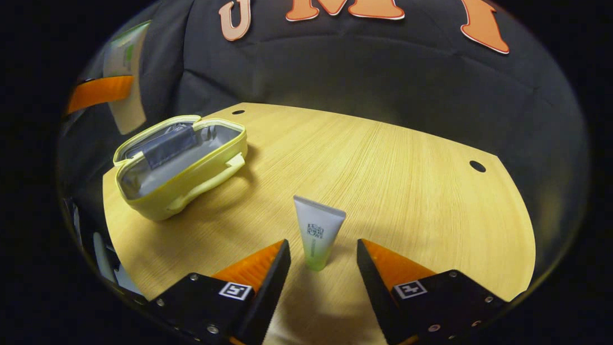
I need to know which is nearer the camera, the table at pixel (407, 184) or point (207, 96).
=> the table at pixel (407, 184)
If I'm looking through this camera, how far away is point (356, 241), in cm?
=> 20.2 cm
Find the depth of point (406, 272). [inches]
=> 3.2 in
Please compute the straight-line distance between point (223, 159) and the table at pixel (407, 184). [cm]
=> 32.0 cm
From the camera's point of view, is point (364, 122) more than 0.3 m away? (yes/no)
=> yes
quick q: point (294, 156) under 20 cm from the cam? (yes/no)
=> no
